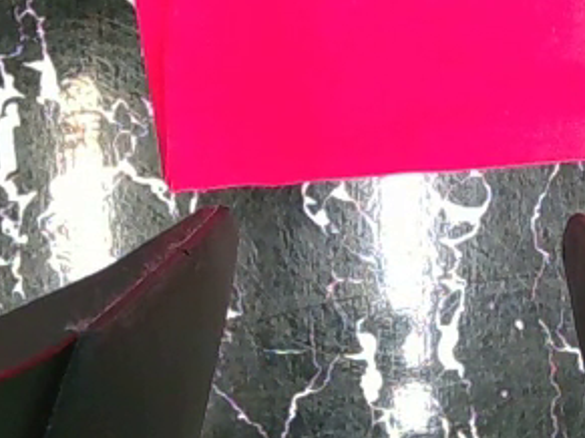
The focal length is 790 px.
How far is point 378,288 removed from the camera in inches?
12.30

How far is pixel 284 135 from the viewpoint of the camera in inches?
11.43

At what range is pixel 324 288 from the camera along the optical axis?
1.019 ft

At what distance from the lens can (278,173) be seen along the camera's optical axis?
29.4 cm

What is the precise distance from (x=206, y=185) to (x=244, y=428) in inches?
3.88

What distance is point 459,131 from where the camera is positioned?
0.296 meters

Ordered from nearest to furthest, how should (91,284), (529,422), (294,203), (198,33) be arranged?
(91,284) < (198,33) < (294,203) < (529,422)

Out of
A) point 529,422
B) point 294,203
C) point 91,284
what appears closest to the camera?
point 91,284

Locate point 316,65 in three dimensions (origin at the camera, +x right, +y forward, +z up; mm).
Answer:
(9, 286, 56)

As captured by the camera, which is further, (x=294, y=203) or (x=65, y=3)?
(x=294, y=203)

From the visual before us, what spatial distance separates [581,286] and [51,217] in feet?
0.698

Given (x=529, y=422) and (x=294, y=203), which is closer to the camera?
(x=294, y=203)

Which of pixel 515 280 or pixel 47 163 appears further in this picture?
pixel 515 280

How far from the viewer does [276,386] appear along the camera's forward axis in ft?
1.042

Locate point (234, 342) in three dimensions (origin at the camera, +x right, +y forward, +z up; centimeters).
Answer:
(-2.1, 31.2, -4.6)

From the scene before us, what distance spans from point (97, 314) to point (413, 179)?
219 millimetres

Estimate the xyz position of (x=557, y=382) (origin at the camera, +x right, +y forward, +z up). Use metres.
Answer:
(0.112, 0.327, -0.069)

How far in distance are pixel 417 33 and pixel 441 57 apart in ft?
0.043

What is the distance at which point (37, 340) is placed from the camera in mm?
90

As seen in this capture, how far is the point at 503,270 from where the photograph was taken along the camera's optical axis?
31.5cm

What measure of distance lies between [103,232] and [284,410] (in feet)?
0.322

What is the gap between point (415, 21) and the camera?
0.934ft

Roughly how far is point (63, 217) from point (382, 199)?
0.383 feet
